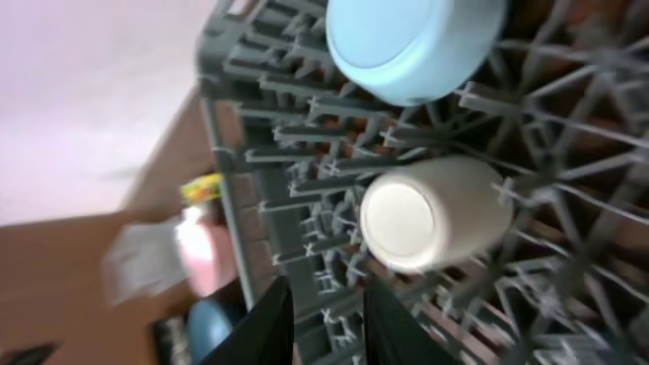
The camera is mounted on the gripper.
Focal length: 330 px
(1) camera distance: the point at (x=297, y=45) less than the rack at (x=263, y=132)?
Solution: Yep
(2) Determine the distance from the rack at (x=263, y=132) to the cup at (x=431, y=213). In cm, please. Just the number.
Solution: 28.5
(3) Which one is more distant from the lens: the point at (x=115, y=223) or the cup at (x=431, y=213)?
Solution: point at (x=115, y=223)
(4) I'd like to know which is nearer the camera: the point at (x=127, y=18) or the point at (x=383, y=211).
Solution: point at (x=383, y=211)
(5) How far are the point at (x=298, y=120) and the point at (x=127, y=18) from each other in cm? Just the number.
Solution: 29.2
(6) What's the distance between the point at (x=383, y=211) and the point at (x=52, y=209) in cm? Just the number.
Solution: 120.4
